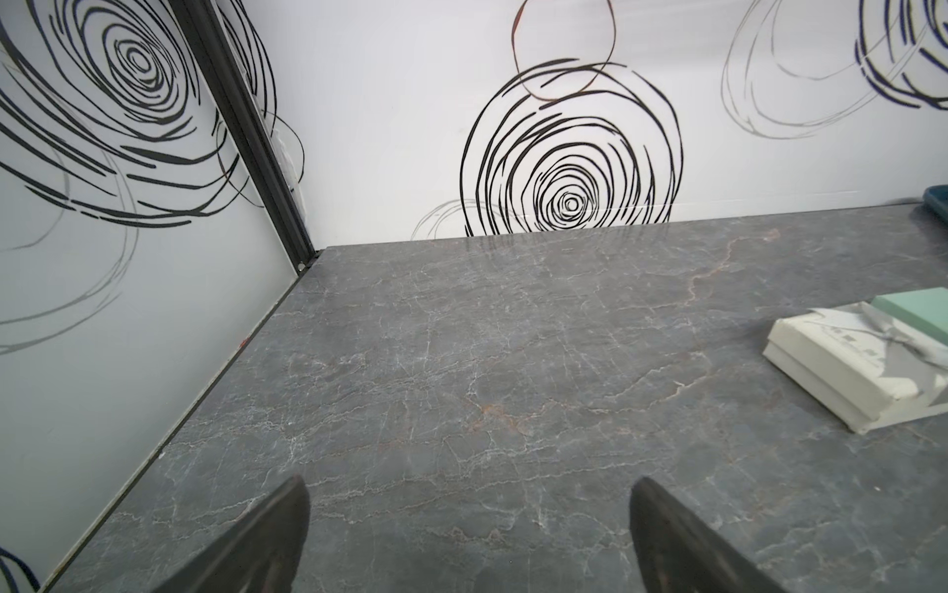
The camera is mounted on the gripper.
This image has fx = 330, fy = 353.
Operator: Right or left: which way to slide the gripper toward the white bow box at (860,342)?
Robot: For the white bow box at (860,342), it's right.
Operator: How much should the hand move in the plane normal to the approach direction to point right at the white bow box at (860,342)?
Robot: It's 26.1 centimeters right and 3.7 centimeters down in the gripper's frame.
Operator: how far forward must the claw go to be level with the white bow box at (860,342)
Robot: Approx. 12.3 centimeters.
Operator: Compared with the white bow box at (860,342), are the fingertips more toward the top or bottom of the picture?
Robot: The fingertips are closer to the bottom edge than the white bow box at (860,342).
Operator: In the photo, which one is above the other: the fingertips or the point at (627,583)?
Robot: The fingertips appear above the point at (627,583) in the photo.
